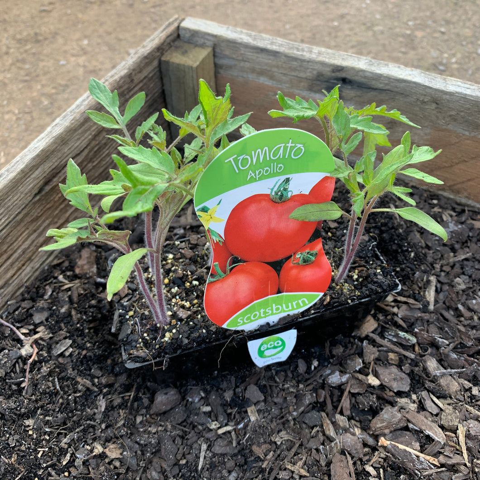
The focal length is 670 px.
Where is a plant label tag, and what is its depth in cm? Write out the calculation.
Pixel: (264, 227)
Edges: (251, 328), (277, 129)
Apparent span = √((277 − 251)² + (328 − 129)²) = 201 px
True span ≈ 9.6 cm
Depth = focal length × true span / apparent span = 670 × 9.6 / 201 = 32.0 cm
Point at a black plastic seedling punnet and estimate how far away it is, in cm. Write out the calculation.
Pixel: (302, 322)
Edges: (127, 367), (398, 290)
Apparent span = √((398 − 127)² + (367 − 290)²) = 282 px
True span ≈ 15.3 cm
Depth = focal length × true span / apparent span = 670 × 15.3 / 282 = 36.4 cm
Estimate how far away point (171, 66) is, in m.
0.430
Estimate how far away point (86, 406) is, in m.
0.364
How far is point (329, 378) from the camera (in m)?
0.380
